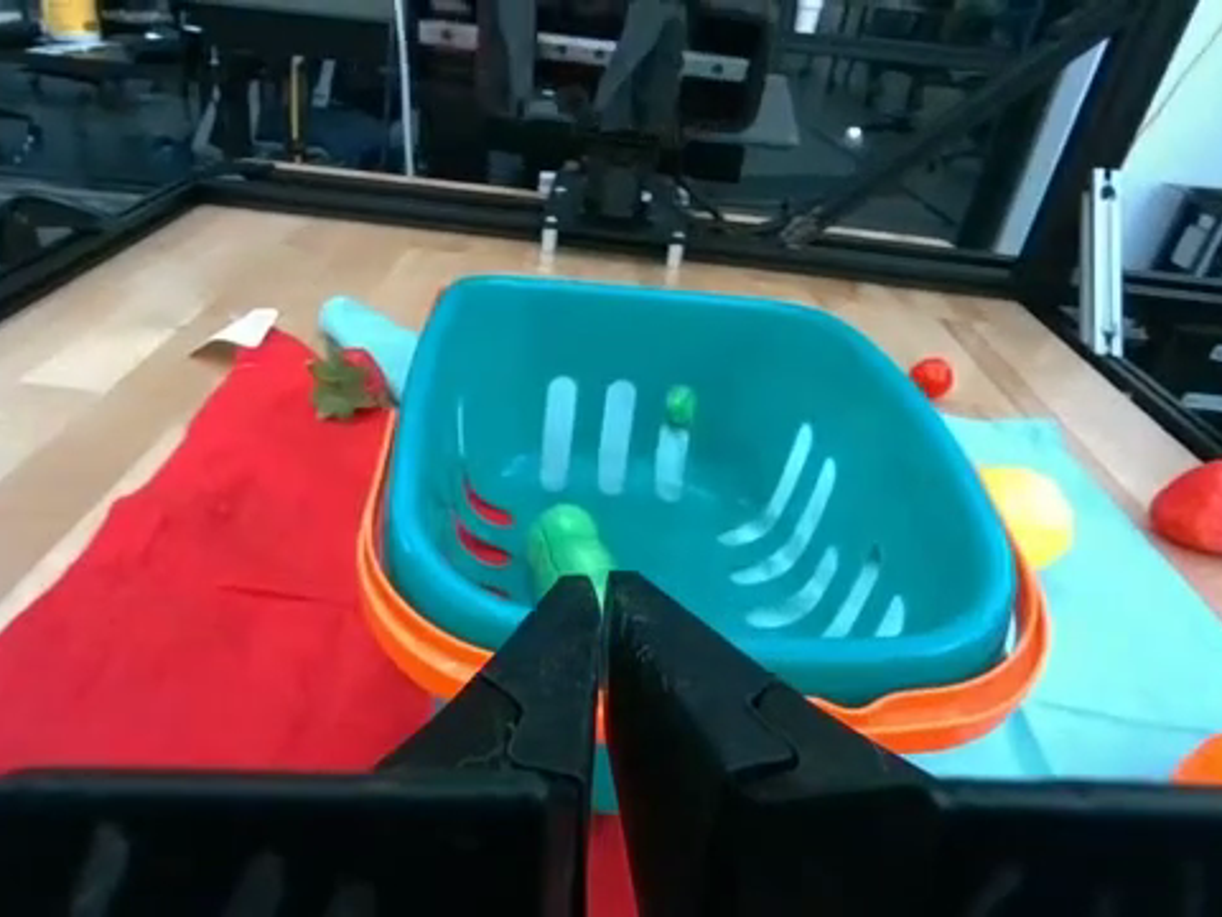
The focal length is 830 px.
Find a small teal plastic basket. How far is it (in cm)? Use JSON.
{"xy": [790, 505], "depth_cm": 33.9}
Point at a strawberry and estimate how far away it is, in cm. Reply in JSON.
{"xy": [1220, 508], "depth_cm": 37.1}
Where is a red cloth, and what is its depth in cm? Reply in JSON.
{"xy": [192, 658], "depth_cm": 26.8}
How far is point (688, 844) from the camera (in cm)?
6.6
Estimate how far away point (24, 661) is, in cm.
25.7
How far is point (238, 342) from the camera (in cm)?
45.5
